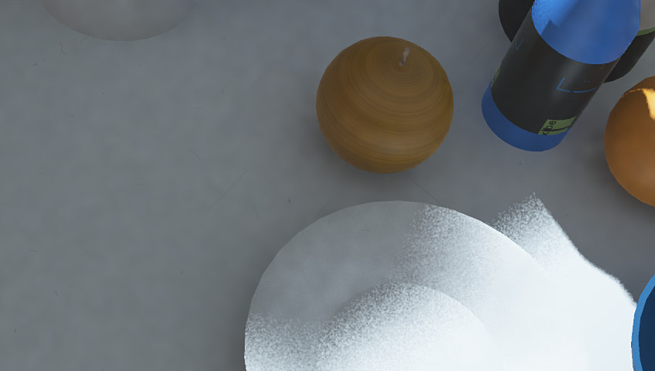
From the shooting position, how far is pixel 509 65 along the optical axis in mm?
470

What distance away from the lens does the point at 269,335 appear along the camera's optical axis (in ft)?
1.278

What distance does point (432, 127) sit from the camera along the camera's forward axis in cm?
42.9

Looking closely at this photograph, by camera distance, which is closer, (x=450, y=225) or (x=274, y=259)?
(x=274, y=259)

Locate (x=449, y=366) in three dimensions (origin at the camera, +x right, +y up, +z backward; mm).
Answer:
(53, -79, -413)

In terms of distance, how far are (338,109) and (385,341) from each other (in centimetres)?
10.5

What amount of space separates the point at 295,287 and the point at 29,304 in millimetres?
111

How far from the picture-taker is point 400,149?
428mm

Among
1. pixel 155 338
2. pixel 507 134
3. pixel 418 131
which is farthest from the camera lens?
pixel 507 134

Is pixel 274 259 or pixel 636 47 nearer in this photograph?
pixel 274 259

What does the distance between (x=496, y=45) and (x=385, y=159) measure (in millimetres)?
138

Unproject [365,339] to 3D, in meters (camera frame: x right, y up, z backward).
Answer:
(0.017, -0.067, -0.412)

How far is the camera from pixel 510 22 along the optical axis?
0.532 metres

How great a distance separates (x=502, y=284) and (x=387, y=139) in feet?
0.277

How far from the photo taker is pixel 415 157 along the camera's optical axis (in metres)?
0.436

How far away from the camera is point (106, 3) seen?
0.456 meters

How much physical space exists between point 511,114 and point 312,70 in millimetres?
105

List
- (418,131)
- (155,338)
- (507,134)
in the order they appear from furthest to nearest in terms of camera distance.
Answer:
(507,134)
(418,131)
(155,338)

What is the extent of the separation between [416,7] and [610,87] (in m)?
0.118

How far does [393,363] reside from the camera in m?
0.408

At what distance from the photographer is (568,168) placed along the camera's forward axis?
1.619 feet

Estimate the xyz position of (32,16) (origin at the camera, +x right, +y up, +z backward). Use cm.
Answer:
(-14.8, 8.5, -47.6)
